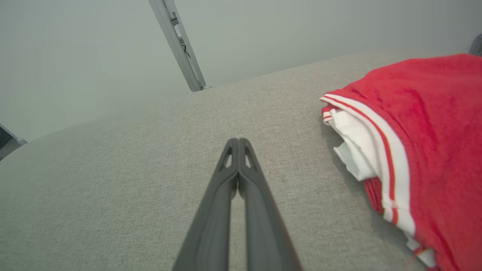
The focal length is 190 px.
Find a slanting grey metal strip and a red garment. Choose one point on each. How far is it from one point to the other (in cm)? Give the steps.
Slanting grey metal strip: at (180, 49), depth ≈ 63.4 cm
Red garment: at (433, 124), depth ≈ 12.4 cm
Offset across the image ≈ 44.1 cm
Depth offset = 63.4 - 12.4 = 51.0 cm
Straight-line distance = √(offset across the image² + depth offset²) = √(44.1² + 51.0²) = 67.4 cm
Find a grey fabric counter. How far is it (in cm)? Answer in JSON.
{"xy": [105, 181], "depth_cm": 24.3}
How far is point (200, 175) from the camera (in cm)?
20.7
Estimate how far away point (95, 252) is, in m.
0.17
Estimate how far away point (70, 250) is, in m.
0.18
